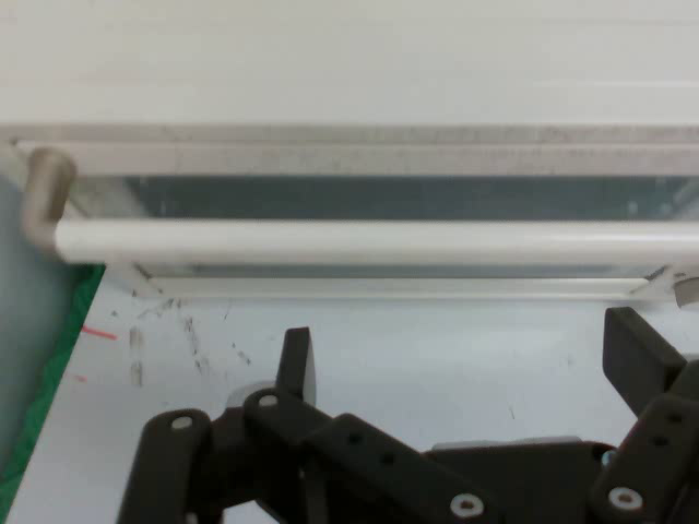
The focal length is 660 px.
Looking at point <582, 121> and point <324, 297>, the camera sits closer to point <582, 121>.
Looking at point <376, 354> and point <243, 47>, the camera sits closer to point <243, 47>.
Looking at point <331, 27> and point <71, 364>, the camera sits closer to point <331, 27>.
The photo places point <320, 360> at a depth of 615mm.
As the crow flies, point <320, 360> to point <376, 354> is 52mm.
